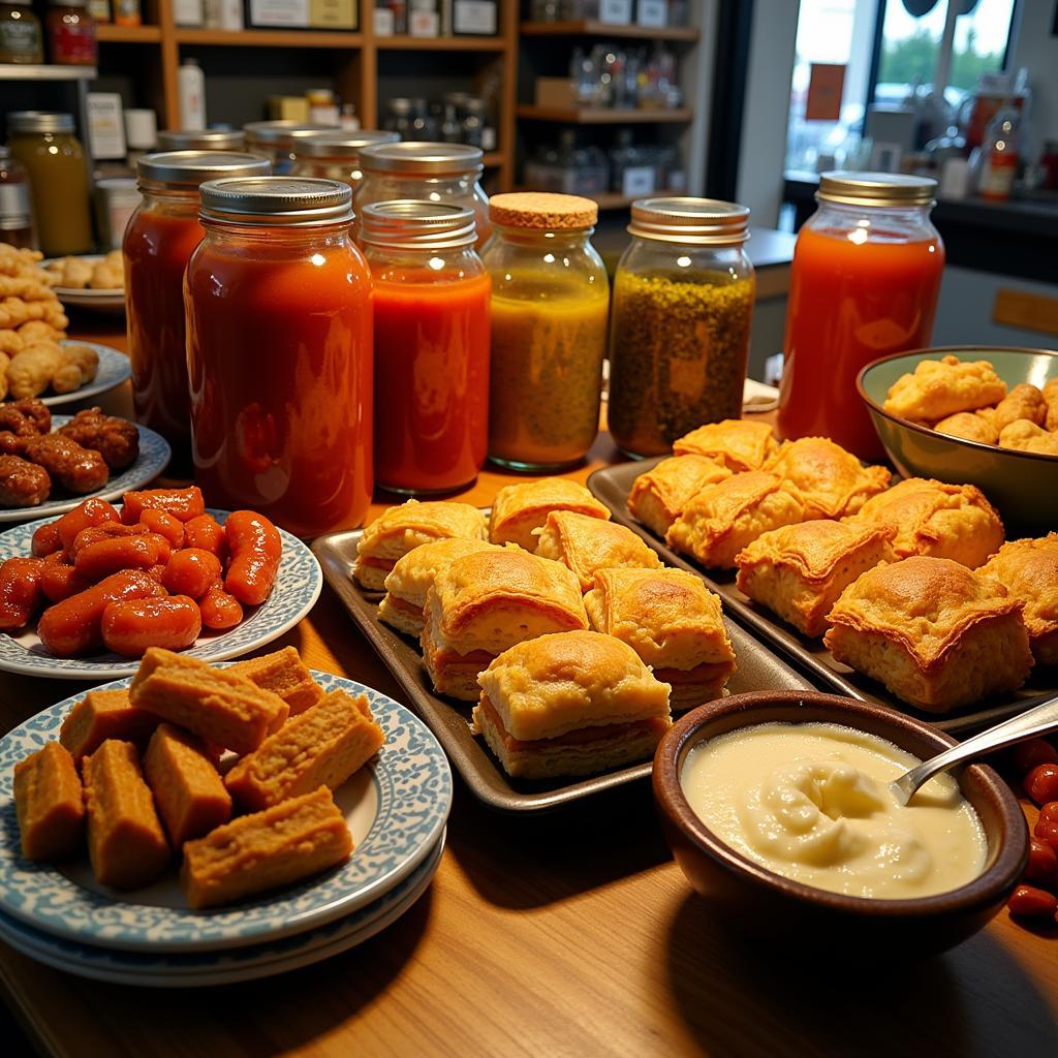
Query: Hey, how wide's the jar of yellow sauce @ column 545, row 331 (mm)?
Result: roughly 71 millimetres
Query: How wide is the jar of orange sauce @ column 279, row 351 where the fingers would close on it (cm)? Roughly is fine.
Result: roughly 10 centimetres
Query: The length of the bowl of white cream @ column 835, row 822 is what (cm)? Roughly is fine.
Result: roughly 15 centimetres
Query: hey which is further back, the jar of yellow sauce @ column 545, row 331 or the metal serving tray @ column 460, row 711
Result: the jar of yellow sauce
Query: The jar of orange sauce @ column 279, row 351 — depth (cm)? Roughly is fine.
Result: roughly 93 centimetres
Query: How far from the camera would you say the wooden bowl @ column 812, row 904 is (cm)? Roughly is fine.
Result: roughly 64 centimetres
